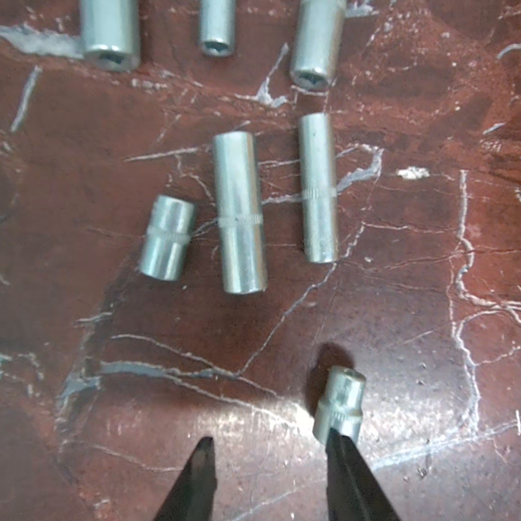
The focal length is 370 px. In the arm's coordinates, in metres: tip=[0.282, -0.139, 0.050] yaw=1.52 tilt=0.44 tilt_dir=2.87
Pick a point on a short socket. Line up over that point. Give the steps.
Short socket: at (340, 404)
Where the gripper would land: (263, 388)
Offset right in the image ≈ 0.027 m
Offset up in the image ≈ -0.004 m
Image right, in the arm's axes = (cos(yaw), sin(yaw)) = (cos(1.52), sin(1.52)) = (0.051, 0.999)
Image up, in the arm's axes = (-sin(yaw), cos(yaw)) = (-0.999, 0.051)
Move = offset right × image right + offset up × image up = 0.027 × (0.051, 0.999) + (-0.004) × (-0.999, 0.051) = (0.005, 0.027) m
New position = tip + move = (0.282, -0.139) + (0.005, 0.027) = (0.287, -0.112) m
Length of the move = √(0.005² + 0.027²) = 0.027 m
Lined up before moving (within 0.02 m)? 0.027 ≥ 0.02, so no
